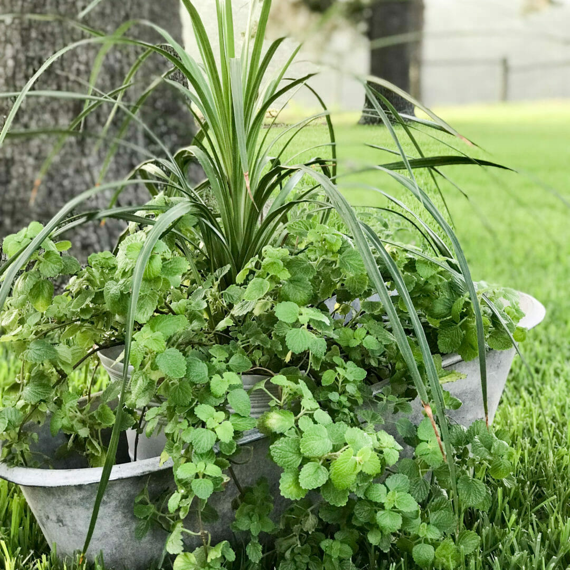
In camera coordinates, pixel (x=232, y=390) has a depth of 1.27 m.
Measured from the camera, pixel (x=21, y=332) is 1.38 m away.
Of the two, pixel (x=562, y=458) and the arching strap-shaped leaf located at (x=463, y=269), the farther is pixel (x=562, y=458).
The distance of the arching strap-shaped leaf located at (x=463, y=269) from pixel (x=149, y=438) is about 0.53 m.
The camera's distance to the green plant leaf located at (x=344, y=469) comes out to 1.19 m.
The real-world distance between pixel (x=21, y=332) and the green plant leaf located at (x=344, y=469) is approximately 0.50 m.
Pixel (x=149, y=438) appears at a camera distance of 1.46 m.
